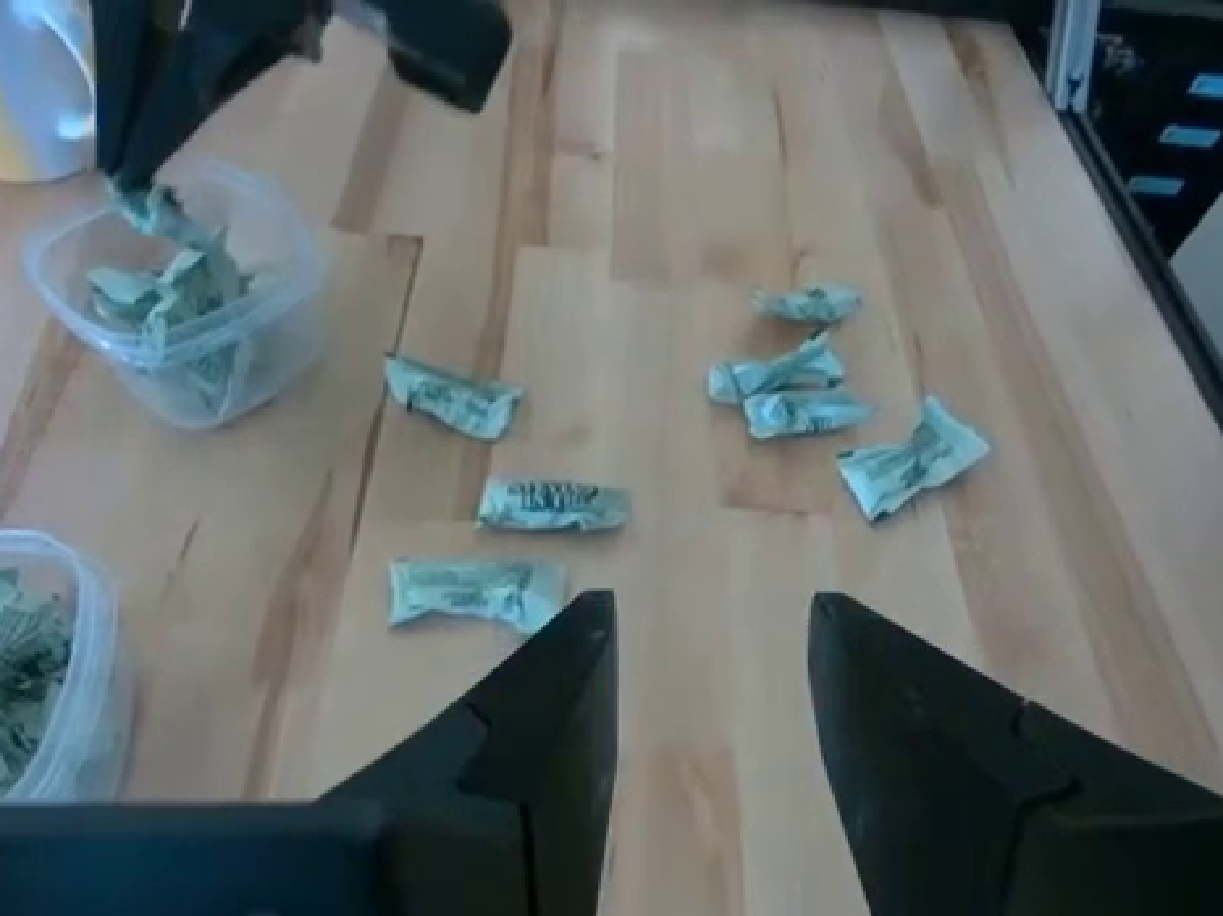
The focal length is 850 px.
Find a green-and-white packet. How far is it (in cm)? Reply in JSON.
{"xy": [471, 405], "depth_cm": 32.7}
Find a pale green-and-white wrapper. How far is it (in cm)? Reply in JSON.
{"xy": [891, 471], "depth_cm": 33.0}
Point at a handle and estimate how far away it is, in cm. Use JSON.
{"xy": [69, 127], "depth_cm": 36.4}
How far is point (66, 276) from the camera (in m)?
0.298
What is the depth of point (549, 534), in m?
0.307
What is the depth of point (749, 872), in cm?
24.7
